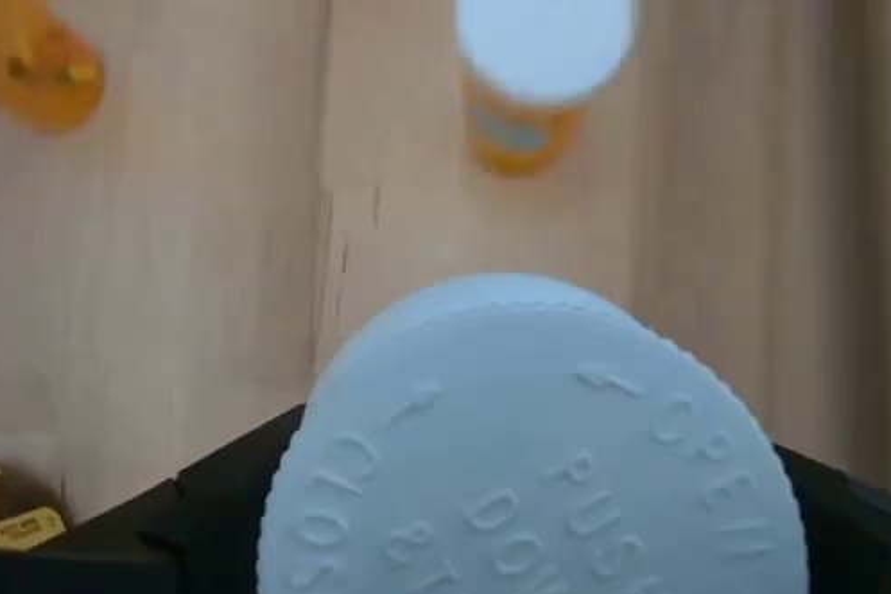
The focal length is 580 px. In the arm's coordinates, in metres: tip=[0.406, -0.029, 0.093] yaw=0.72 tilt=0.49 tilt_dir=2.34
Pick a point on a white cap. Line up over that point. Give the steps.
White cap: at (529, 469)
Where the gripper would land: (501, 425)
Offset right in the picture ~ 0.000 m
Offset up in the picture ~ -0.003 m
Picture right, in the arm's axes = (cos(yaw), sin(yaw)) = (cos(0.72), sin(0.72)) = (0.752, 0.659)
Picture up, in the arm's axes = (-sin(yaw), cos(yaw)) = (-0.659, 0.752)
Move = offset right * picture right + offset up * picture up = 0.000 * (0.752, 0.659) + (-0.003) * (-0.659, 0.752) = (0.002, -0.002) m
New position = tip + move = (0.406, -0.029) + (0.002, -0.002) = (0.408, -0.031) m
Length of the move = sqrt(0.002**2 + (-0.002)**2) = 0.003 m
Lined up before moving (within 0.02 m)? 0.003 < 0.02, so yes
